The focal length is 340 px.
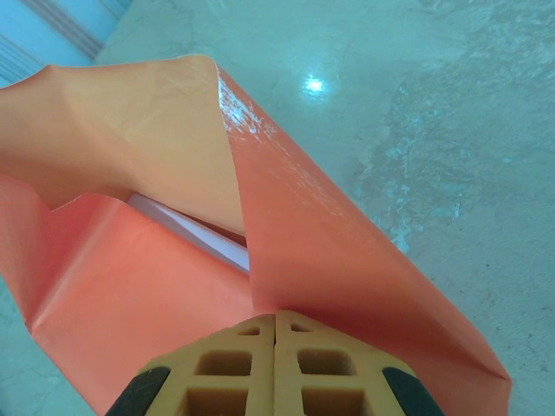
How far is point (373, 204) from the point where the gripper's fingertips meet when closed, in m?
0.18

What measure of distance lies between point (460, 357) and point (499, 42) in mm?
269

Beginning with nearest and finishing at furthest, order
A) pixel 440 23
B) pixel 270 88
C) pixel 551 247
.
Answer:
pixel 551 247 < pixel 440 23 < pixel 270 88

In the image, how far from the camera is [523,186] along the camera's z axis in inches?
8.48

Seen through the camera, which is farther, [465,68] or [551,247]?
[465,68]

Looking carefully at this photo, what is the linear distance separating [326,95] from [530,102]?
15.3 centimetres

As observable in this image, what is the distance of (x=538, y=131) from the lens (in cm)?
22.3

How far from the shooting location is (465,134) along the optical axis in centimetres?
24.4

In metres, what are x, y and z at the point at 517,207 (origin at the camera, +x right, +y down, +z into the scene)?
(0.152, 0.001, 0.212)

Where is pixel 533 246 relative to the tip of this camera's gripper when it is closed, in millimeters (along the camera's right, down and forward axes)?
(153, -10, 107)

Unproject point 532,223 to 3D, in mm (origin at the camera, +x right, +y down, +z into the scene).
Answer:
(157, 10, 206)

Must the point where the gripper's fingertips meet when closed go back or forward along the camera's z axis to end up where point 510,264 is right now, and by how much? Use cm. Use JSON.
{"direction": "forward", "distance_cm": 10.9}

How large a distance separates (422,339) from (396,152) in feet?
0.66

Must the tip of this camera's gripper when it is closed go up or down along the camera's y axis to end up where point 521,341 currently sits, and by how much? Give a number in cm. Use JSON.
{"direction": "down", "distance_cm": 4.1}

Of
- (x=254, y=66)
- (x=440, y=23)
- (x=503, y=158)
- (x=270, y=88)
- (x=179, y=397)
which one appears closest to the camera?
(x=179, y=397)

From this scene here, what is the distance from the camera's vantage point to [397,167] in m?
0.26

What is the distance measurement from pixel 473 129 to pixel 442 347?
0.21 m

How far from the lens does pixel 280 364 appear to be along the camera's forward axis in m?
0.07

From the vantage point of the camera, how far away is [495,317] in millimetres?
197

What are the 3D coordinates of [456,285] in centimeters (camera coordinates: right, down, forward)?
(11.3, 5.0, 21.1)

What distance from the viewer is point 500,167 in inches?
8.87

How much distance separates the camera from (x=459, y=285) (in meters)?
0.21

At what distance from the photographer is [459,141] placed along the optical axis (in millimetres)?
243

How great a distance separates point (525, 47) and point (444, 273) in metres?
0.18

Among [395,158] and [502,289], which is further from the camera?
[395,158]

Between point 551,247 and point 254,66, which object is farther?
point 254,66
